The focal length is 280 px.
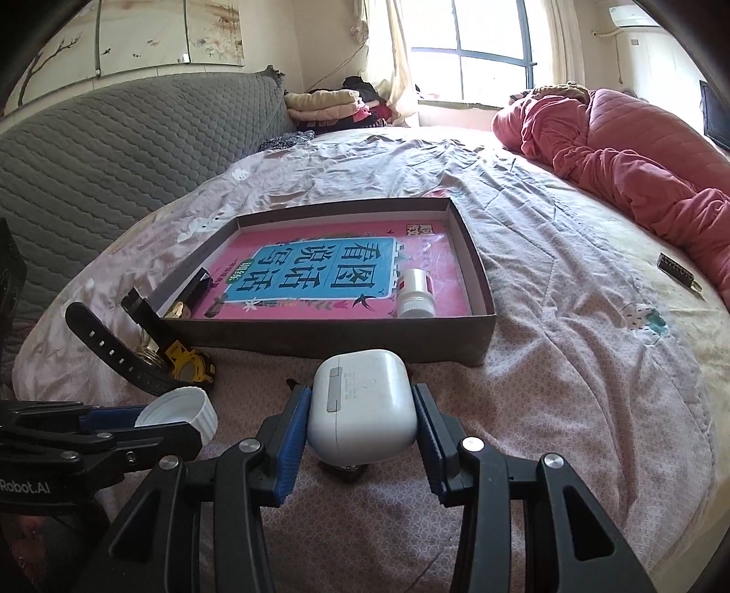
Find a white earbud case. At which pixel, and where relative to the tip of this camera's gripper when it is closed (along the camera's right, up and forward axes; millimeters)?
[362, 404], offset (-1, 5, -27)

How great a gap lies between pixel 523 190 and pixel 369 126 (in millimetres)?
1617

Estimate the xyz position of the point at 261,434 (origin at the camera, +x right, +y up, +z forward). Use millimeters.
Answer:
(-34, -39, 85)

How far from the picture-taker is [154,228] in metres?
0.472

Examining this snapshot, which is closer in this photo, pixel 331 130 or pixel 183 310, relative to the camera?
pixel 183 310

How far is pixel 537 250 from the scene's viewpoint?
27.2cm

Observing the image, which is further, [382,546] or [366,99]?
[366,99]

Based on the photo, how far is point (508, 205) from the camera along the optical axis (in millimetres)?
377

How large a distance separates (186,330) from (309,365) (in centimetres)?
10.5

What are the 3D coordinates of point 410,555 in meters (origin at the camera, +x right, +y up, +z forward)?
(0.022, -0.106, 0.091)

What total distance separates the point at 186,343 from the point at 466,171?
2.008ft

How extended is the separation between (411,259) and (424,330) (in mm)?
125

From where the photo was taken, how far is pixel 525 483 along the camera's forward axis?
61 mm

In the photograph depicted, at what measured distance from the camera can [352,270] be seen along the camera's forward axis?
260mm

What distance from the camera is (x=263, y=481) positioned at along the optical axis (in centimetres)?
6.7

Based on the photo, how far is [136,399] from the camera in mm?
170

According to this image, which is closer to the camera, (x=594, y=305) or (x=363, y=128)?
(x=594, y=305)

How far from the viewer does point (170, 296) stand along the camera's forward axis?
0.828 feet
